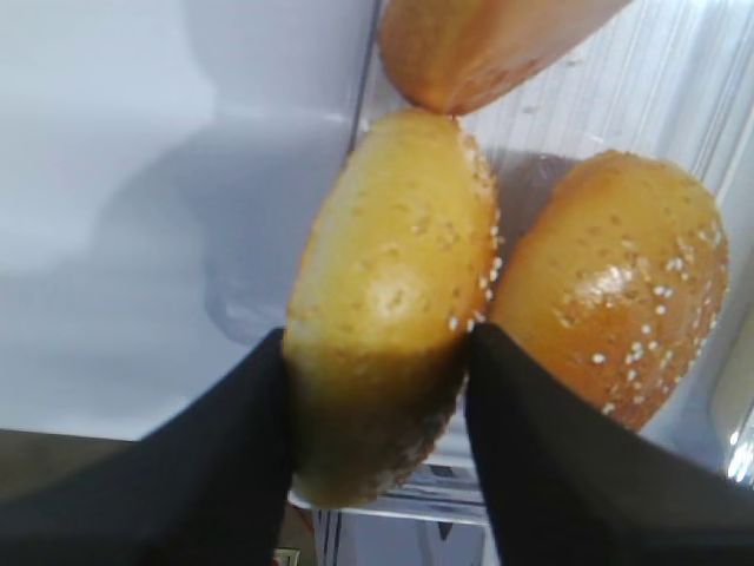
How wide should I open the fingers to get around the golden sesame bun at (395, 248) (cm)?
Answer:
Something like 3.4 cm.
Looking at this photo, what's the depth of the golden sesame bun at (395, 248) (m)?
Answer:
That's 0.097 m.
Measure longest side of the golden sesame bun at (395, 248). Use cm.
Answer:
It's about 8.1 cm long.
